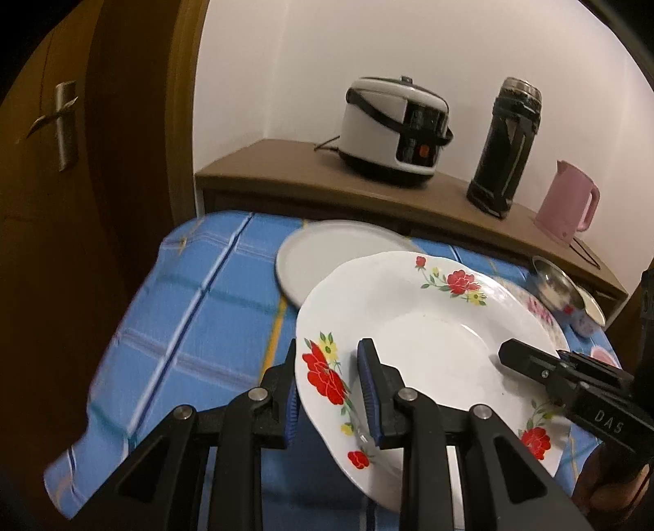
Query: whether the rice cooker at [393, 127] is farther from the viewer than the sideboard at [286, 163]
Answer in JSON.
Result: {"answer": false}
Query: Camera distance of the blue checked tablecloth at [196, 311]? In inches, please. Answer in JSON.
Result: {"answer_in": 8.0}
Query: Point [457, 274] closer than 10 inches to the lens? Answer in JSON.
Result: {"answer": true}
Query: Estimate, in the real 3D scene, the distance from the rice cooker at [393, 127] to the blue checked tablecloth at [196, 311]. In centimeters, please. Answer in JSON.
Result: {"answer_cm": 39.3}
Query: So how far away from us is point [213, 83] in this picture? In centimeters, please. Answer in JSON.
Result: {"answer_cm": 29.5}
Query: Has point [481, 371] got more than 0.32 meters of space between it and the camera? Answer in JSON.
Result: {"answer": false}
